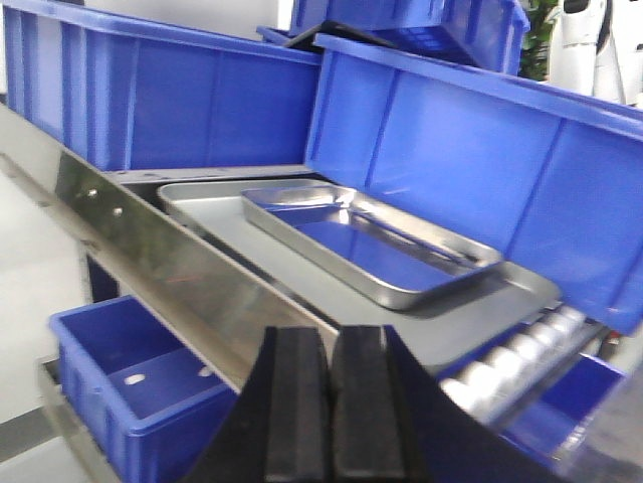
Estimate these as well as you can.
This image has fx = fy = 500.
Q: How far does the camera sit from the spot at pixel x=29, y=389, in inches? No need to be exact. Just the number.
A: 46
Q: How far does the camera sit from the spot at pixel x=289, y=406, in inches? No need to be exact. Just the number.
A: 4
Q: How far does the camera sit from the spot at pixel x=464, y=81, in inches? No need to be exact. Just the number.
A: 20
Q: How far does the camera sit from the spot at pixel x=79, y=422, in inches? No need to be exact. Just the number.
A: 38
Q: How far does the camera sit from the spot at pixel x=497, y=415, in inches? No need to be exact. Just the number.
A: 13
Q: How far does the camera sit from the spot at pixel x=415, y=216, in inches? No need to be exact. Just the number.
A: 22
